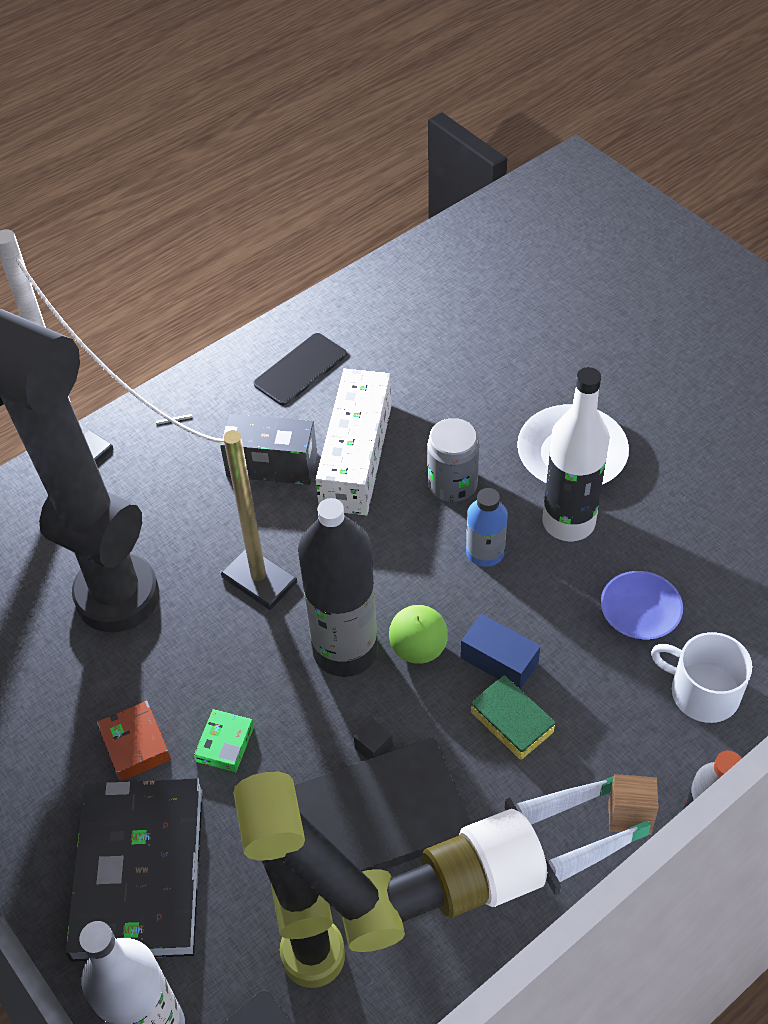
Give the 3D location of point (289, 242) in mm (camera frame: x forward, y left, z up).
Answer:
(3149, 228, 651)

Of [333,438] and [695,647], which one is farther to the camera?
[333,438]

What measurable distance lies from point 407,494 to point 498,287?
45.5 cm

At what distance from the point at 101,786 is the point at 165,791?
8.0cm

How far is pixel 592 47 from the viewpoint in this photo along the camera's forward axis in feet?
11.776

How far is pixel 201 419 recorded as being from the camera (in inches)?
78.75

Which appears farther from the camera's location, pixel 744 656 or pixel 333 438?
pixel 333 438

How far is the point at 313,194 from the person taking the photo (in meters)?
3.253

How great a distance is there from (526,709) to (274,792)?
1.839ft

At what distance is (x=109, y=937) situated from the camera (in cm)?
121.8

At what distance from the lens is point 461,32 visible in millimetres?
3651

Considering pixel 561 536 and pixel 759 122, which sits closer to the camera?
pixel 561 536

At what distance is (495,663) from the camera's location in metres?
1.686

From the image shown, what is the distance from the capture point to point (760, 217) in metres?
3.151

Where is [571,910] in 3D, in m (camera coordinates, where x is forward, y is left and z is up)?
(0.922, -0.133, -0.282)

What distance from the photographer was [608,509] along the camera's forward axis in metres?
1.874

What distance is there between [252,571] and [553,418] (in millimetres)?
520
